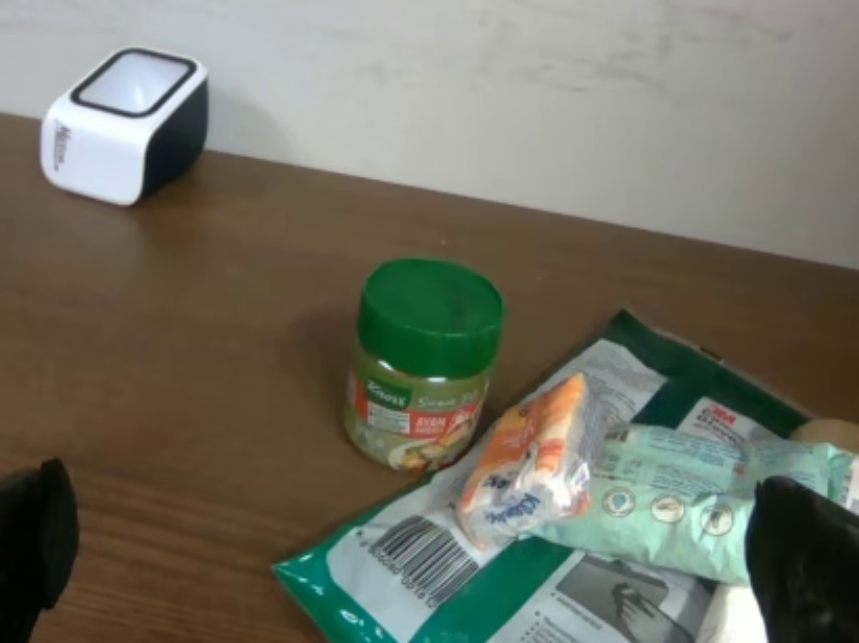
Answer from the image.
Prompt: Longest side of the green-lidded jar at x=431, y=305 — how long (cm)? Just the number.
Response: 9.8

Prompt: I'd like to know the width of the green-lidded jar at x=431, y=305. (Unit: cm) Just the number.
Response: 6.0

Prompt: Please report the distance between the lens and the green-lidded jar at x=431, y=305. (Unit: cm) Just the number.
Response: 29.8

